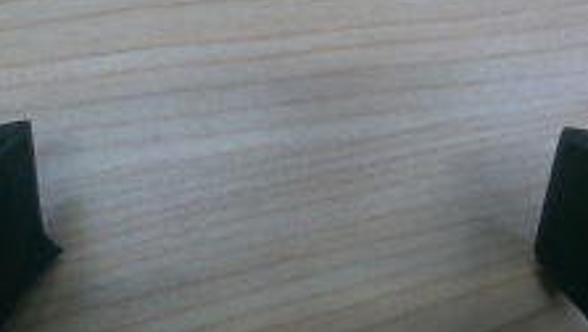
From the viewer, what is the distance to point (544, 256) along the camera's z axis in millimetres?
101

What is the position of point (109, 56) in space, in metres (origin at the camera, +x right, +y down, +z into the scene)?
(-0.037, -0.022, 0.111)

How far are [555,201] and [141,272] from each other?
0.065 meters

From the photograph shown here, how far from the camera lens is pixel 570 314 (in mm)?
100

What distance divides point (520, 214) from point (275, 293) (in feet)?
0.151

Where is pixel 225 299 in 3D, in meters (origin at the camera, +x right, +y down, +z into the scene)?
(-0.012, 0.022, 0.096)

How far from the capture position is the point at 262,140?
10.7cm

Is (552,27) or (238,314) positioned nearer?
(238,314)

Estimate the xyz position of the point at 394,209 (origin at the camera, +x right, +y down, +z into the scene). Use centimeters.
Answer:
(1.7, 0.8, 10.5)

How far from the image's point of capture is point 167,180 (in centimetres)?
10.3

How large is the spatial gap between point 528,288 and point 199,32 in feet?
0.252

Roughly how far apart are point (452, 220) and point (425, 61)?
33mm

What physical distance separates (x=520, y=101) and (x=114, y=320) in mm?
86

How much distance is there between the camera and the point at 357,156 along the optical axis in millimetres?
108

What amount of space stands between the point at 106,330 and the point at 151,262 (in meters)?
0.013

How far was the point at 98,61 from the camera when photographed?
111mm

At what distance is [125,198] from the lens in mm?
100

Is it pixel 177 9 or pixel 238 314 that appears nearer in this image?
pixel 238 314

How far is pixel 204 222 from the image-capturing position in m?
0.100

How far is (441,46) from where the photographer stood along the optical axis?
0.119 meters

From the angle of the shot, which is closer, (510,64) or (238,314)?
(238,314)
